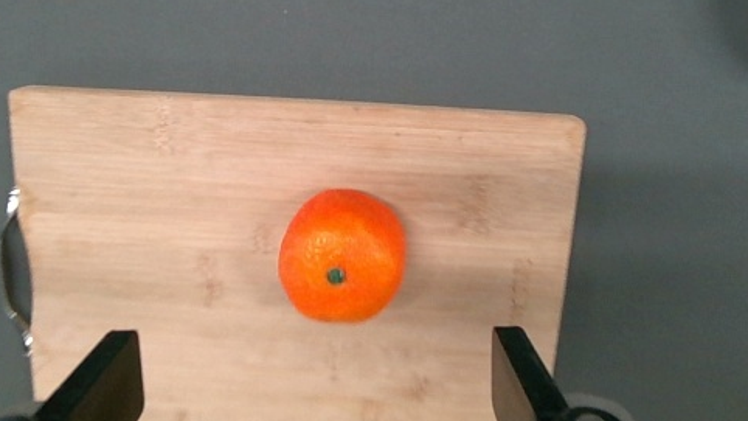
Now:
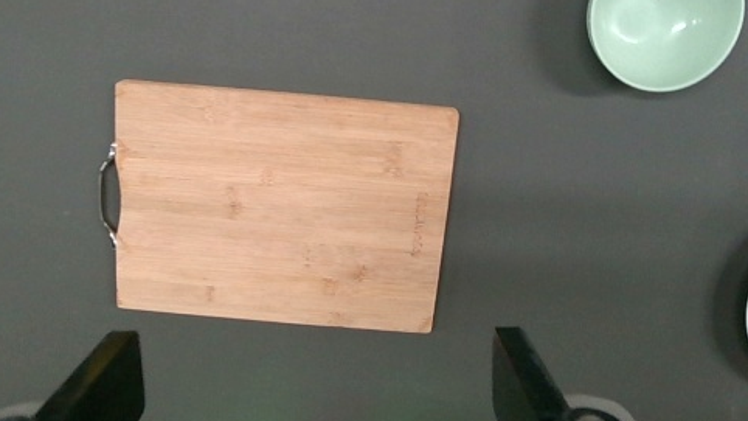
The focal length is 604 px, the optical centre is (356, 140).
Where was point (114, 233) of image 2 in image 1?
[26, 329]
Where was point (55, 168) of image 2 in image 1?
out of view
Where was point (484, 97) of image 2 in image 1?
[627, 95]
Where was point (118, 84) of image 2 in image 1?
[14, 94]
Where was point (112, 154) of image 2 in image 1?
[13, 207]
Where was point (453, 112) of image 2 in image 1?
[576, 123]
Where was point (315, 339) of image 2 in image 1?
out of view
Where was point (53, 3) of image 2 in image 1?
out of view
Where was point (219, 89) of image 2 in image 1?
[177, 96]
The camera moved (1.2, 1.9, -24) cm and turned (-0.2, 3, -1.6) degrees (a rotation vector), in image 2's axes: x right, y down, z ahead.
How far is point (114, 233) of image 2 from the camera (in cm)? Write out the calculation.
Same point in image 1: (26, 329)
Lens distortion: small
With the camera's turn undone = (26, 329) rotated by (0.2, -3, 1.6) degrees = (-21, 323)
Shift in x = -21 - 114 = -135 px
Pixels from centre = -21 - 356 = -377 px
Depth = (focal length · move right - pixels from centre · move ahead) / shift = (604 · 1.2 - (-377) · (-24)) / (-135) = (724.8 - 9048) / (-135) = -8323.2 / (-135) = 61.7 cm
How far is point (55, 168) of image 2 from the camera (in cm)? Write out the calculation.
Same point in image 1: out of view, so can't triangulate
Estimated depth ≈ 60.6 cm
